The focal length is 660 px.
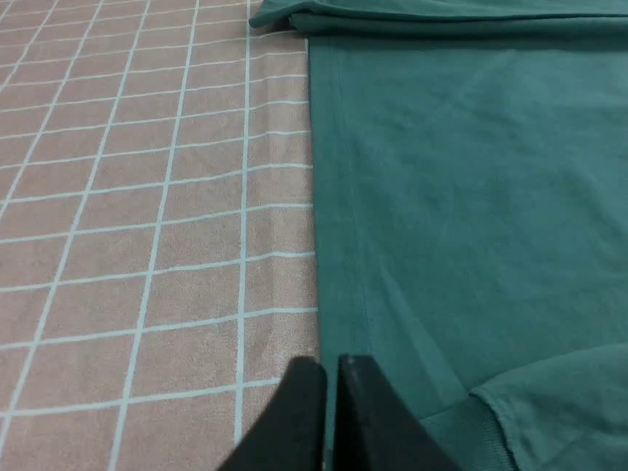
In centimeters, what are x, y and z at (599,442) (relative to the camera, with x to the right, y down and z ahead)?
(10.6, 7.7, 24.4)

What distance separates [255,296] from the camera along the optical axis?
1.049 ft

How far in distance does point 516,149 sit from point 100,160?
260 mm

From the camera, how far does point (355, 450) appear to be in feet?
0.292

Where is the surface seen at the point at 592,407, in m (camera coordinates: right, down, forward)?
(0.108, 0.067, 0.256)

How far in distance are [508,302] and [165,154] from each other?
0.778 feet

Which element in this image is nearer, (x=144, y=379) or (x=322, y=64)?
(x=144, y=379)

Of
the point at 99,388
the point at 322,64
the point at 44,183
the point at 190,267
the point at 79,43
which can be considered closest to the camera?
the point at 99,388

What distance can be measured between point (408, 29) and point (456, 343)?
0.298m

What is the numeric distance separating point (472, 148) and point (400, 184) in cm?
5.3

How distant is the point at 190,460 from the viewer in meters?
0.255

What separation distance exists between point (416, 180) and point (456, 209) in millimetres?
34

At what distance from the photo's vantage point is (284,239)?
13.76 inches

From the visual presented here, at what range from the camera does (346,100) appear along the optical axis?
1.481ft

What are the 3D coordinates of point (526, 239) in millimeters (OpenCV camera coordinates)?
(107, 2, 330)

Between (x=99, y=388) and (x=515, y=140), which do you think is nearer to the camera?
(x=99, y=388)

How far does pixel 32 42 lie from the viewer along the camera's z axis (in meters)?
0.588

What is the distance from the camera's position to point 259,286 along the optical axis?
325 millimetres

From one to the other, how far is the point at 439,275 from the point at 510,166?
9.8 centimetres

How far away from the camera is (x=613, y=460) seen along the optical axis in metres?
0.239

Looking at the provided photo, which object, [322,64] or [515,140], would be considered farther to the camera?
[322,64]

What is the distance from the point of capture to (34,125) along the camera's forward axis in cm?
47.3

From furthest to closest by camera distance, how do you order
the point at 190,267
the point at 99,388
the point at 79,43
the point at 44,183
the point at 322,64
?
1. the point at 79,43
2. the point at 322,64
3. the point at 44,183
4. the point at 190,267
5. the point at 99,388
